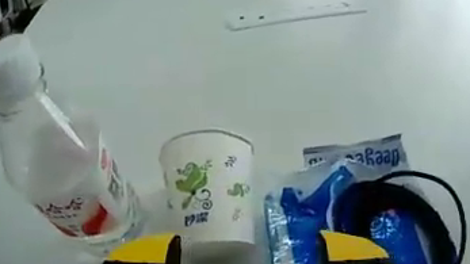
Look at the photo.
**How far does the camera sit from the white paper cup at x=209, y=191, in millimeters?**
Approximately 173 millimeters.

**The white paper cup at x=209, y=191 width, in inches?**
Approximately 2.3 inches.

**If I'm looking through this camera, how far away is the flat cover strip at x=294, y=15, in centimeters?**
Approximately 48.9 centimeters.

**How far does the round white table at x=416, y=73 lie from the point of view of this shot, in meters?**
Approximately 0.367 meters.

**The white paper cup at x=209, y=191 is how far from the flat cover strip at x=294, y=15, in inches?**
Approximately 15.8 inches.

